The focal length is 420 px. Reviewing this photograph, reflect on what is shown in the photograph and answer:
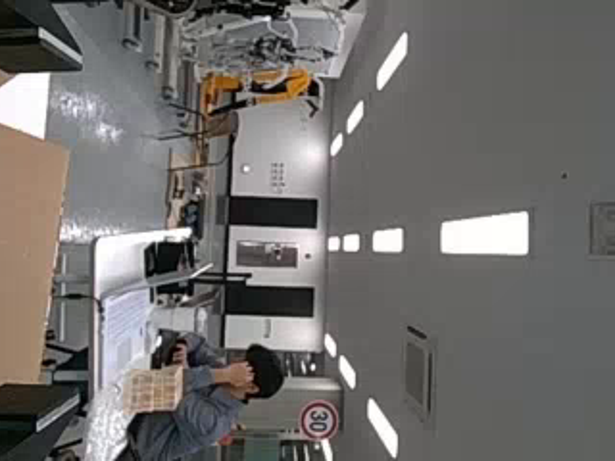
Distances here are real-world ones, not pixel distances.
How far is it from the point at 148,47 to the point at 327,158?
5.813 metres

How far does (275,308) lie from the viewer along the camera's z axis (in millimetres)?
9209

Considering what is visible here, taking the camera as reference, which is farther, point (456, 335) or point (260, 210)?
point (260, 210)

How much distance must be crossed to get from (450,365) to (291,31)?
132.14 inches

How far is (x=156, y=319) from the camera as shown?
4.895 ft

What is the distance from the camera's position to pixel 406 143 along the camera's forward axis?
5.011 meters

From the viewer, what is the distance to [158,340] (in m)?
1.522

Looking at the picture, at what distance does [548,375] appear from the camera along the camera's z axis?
2.379 m

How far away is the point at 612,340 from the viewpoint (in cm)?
197.2

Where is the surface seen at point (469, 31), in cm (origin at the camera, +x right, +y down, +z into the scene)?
(135.2, -166.5, 352.1)

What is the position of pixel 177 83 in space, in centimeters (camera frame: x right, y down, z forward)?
(-143.4, -162.6, 450.1)

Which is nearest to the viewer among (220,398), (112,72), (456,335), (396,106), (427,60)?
(220,398)

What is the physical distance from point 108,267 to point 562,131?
2437 millimetres

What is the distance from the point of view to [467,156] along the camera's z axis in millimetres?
3474

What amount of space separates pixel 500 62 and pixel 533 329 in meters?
1.870

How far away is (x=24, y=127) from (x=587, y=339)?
246.3 centimetres

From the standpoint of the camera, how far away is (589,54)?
2209 millimetres

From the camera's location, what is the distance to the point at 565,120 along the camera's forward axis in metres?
2.355

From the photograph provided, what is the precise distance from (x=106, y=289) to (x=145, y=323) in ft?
1.172

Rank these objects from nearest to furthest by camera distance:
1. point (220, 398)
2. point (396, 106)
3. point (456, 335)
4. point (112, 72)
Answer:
point (220, 398) < point (112, 72) < point (456, 335) < point (396, 106)

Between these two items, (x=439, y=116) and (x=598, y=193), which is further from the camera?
(x=439, y=116)

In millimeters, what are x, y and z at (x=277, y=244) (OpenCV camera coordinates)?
(-657, 313, 9036)

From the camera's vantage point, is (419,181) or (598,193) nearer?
(598,193)
